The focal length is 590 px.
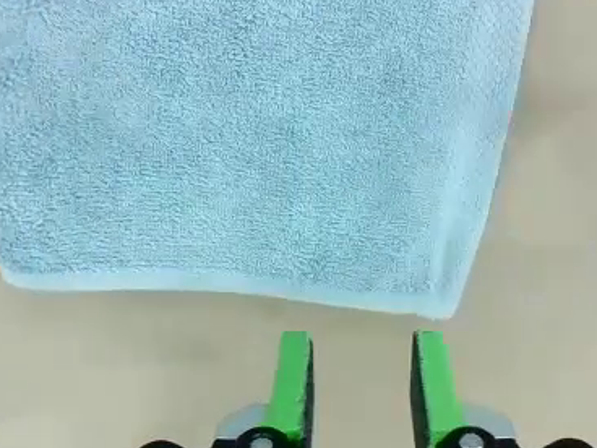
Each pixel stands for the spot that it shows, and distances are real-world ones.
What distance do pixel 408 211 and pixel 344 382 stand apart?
77mm

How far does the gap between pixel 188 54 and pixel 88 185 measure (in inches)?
2.32

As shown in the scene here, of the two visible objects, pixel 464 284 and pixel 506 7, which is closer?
pixel 506 7

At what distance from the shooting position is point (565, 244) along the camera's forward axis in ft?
0.684

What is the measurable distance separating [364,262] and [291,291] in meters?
0.029

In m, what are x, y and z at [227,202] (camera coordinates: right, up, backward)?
(-0.024, 0.007, -0.201)

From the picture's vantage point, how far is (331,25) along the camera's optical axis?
7.02 inches

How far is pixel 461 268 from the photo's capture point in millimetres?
211

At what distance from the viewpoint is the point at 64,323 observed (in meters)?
0.222

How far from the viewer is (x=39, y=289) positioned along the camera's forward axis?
21.6cm

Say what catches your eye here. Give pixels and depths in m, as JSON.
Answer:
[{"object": "towel", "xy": [260, 68], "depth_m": 0.184}]

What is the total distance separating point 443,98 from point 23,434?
0.235 metres

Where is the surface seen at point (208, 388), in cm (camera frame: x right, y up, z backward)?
(-3.7, -6.7, -23.3)

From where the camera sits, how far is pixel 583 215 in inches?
8.02

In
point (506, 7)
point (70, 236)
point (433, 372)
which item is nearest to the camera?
point (433, 372)

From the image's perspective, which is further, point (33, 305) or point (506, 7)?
point (33, 305)

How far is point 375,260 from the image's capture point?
0.688 ft

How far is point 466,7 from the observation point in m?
0.175
